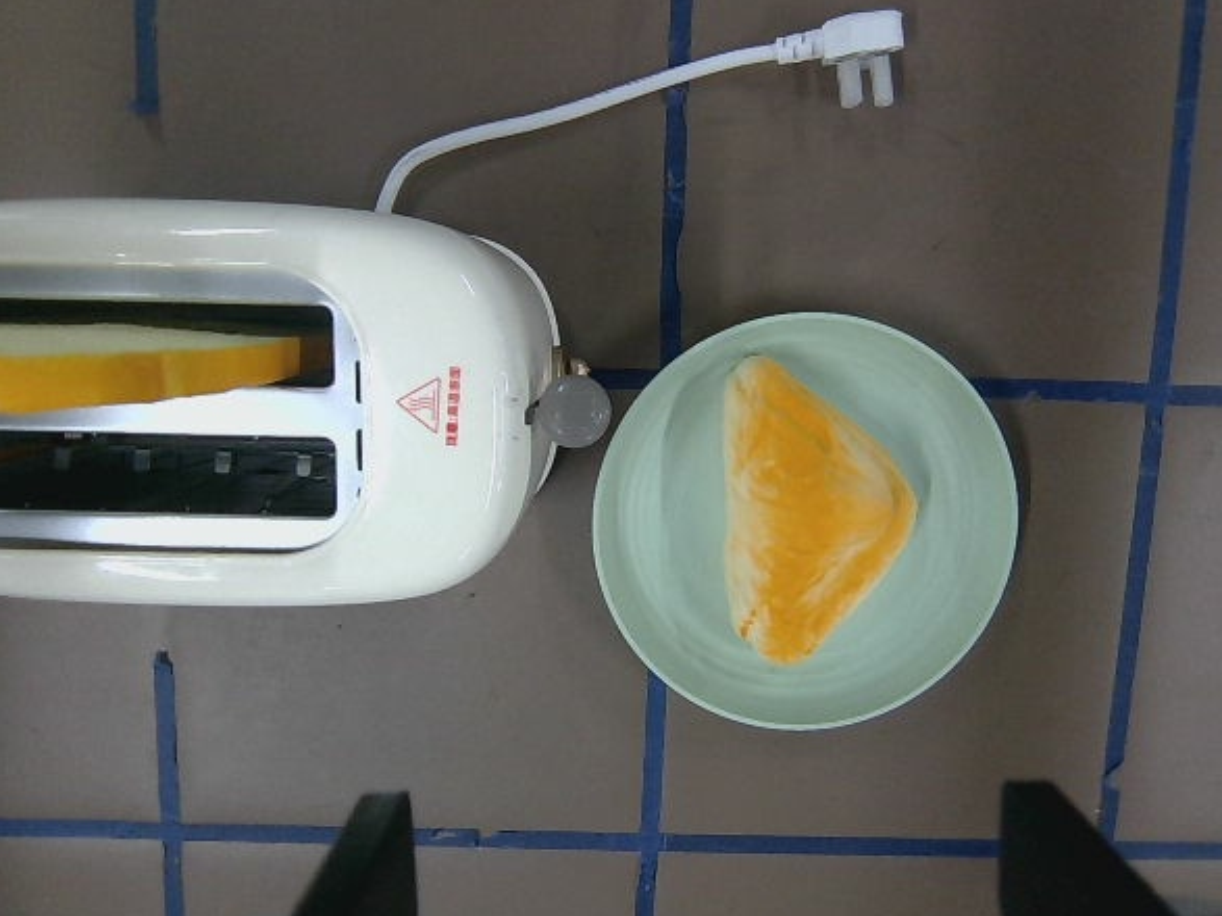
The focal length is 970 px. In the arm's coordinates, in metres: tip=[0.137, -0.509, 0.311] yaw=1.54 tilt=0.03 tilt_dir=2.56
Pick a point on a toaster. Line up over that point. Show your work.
Toaster: at (232, 540)
Spot straight below the gripper: (646, 525)
Gap right in the image ≈ -0.138 m
Gap up in the image ≈ 0.021 m
Image right, in the arm's axes = (cos(yaw), sin(yaw)) = (cos(1.54), sin(1.54)) = (0.031, 1.000)
Image up, in the arm's axes = (-sin(yaw), cos(yaw)) = (-1.000, 0.031)
Move = gap right × image right + gap up × image up = -0.138 × (0.031, 1.000) + 0.021 × (-1.000, 0.031) = (-0.025, -0.137) m
New position = tip + move = (0.137, -0.509) + (-0.025, -0.137) = (0.112, -0.646) m
Length of the move = √((-0.025)² + (-0.137)²) = 0.139 m
Lined up before moving (within 0.02 m)? 0.139 ≥ 0.02, so no
